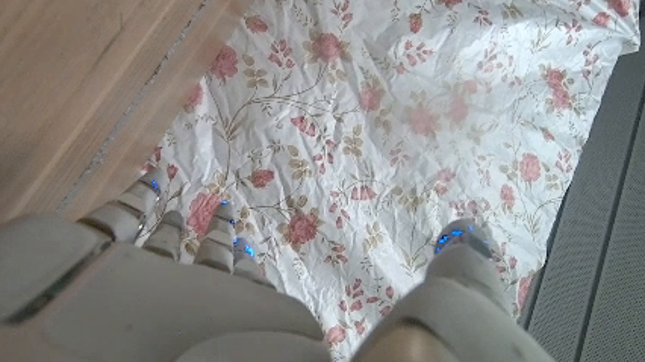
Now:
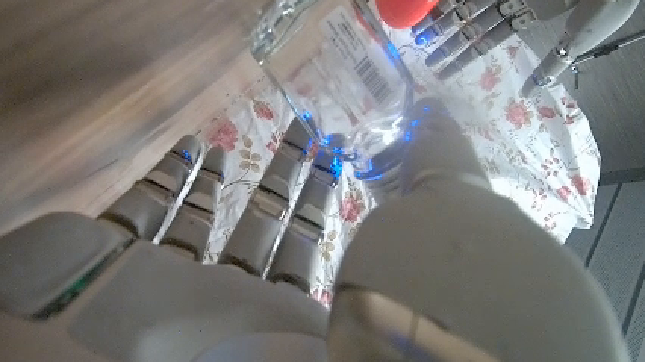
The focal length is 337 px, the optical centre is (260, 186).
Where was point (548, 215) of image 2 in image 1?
[588, 48]
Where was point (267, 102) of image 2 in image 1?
[258, 14]
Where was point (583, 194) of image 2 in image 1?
[625, 14]
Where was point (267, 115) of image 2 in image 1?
[261, 28]
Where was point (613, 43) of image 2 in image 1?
out of view
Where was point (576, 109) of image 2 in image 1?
out of view
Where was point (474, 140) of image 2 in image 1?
out of view
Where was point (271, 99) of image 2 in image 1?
[261, 10]
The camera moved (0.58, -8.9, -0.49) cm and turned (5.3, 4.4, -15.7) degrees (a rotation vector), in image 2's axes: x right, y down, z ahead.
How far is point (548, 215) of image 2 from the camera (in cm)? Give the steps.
Match in image 1: (588, 48)
Lens distortion: small, but non-square pixels can throw off triangulation
Depth by eye ≈ 92.8 cm
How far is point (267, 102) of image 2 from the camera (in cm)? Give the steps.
Match in image 1: (258, 14)
Lens distortion: small, but non-square pixels can throw off triangulation
Depth by eye ≈ 70.5 cm
